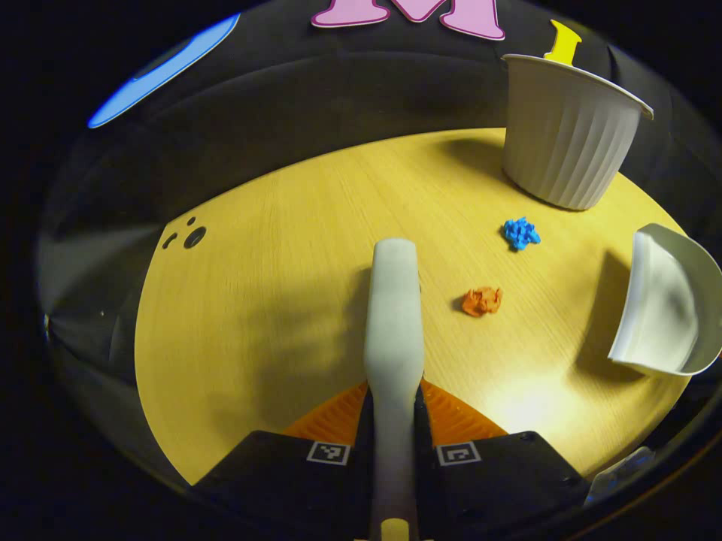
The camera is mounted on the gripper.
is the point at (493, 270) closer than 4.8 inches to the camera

No

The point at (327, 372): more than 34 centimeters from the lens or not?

No

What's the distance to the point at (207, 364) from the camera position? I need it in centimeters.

Approximately 20.6 centimeters.

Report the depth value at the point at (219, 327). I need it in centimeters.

The depth is 23.0 centimeters.

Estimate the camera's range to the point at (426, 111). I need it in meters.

Its depth is about 0.345 meters.

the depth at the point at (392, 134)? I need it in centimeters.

The depth is 39.1 centimeters.

